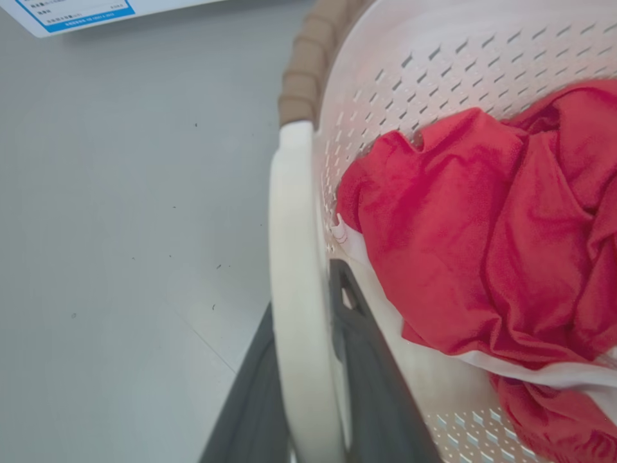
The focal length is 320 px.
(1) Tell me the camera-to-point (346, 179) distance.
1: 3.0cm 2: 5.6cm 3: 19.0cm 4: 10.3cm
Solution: 3: 19.0cm
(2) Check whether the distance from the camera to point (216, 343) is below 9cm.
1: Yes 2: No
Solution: 2: No
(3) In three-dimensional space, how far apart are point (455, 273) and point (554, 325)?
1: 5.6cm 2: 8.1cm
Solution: 1: 5.6cm
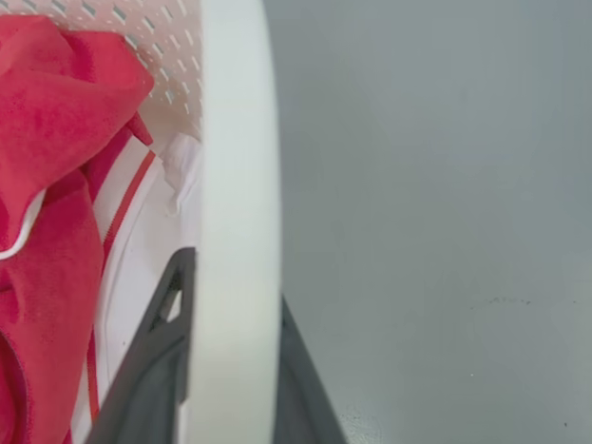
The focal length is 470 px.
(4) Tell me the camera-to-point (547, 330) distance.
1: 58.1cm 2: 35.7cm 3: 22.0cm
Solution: 3: 22.0cm
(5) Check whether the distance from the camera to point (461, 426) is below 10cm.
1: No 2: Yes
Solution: 1: No
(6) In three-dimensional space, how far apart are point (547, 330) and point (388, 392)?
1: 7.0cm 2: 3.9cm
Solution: 1: 7.0cm
